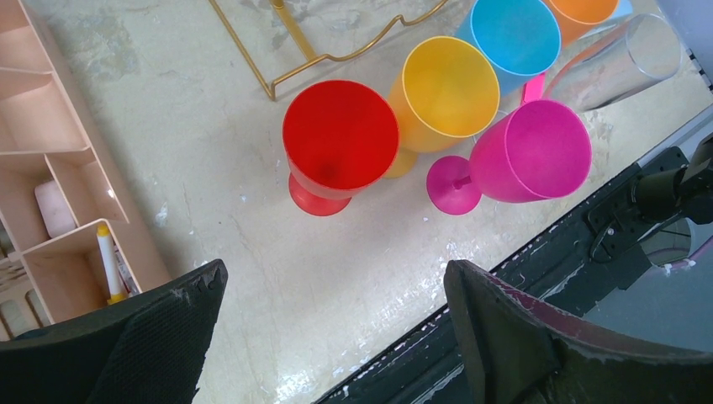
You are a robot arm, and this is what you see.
To guard the red cup near (340, 126) against a sideways collision with the blue cup near (509, 27), on which side of the red cup near (340, 126) should a bumper go, right or left?
right
Turn this photo upside down. Is the blue cup near (509, 27) then to the left or right of the gripper?
left
If the image is revealed gradually from the bottom up, which of the blue cup near (509, 27) or the red cup near (340, 126) appears first?
the red cup
